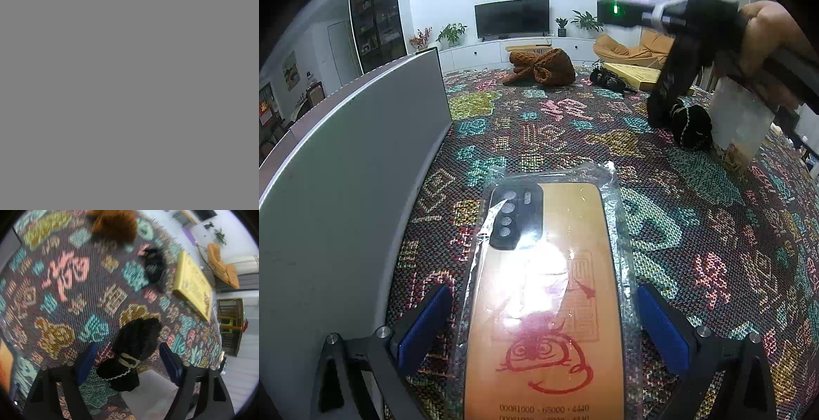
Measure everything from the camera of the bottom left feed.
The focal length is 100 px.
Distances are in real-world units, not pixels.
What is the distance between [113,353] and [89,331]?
0.144 ft

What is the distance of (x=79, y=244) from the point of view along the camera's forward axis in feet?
0.34

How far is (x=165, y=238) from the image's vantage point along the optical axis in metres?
0.17

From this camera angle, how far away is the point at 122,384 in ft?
0.34

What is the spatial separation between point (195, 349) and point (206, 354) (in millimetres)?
134

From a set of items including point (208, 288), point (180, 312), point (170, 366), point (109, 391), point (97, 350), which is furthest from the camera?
point (208, 288)

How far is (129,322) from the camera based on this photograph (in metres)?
0.13

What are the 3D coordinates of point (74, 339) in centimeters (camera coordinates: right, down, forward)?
(-6.6, 2.8, 10.9)

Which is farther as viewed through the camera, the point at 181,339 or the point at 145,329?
the point at 181,339

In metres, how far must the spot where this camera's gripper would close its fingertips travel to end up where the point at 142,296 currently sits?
0.07

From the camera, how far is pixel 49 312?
9.5 cm

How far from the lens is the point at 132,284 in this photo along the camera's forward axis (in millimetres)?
139

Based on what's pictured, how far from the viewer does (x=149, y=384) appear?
0.349ft

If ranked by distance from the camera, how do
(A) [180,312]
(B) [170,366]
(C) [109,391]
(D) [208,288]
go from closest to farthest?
(B) [170,366] → (C) [109,391] → (A) [180,312] → (D) [208,288]

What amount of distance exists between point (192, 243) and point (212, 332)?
5.948 ft

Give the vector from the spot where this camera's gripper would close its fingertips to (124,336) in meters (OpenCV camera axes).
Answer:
(-0.006, -0.014, -0.012)

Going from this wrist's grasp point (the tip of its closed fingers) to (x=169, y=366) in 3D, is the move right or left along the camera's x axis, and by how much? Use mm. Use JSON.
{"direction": "right", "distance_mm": 37}

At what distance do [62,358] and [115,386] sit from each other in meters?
0.08

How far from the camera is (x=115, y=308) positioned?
0.13 m

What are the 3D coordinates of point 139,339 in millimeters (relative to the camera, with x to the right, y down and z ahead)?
(12, 24, 109)

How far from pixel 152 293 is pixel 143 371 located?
124 millimetres

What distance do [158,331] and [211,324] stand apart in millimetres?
308

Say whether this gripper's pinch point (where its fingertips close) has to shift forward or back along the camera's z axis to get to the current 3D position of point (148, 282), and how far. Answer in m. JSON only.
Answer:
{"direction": "forward", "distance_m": 0.021}

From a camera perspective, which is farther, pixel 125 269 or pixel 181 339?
pixel 181 339

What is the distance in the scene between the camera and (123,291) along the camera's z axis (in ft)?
0.44

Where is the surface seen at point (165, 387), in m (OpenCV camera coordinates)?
(0.045, 0.085, 0.094)

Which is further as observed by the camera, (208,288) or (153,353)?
(208,288)
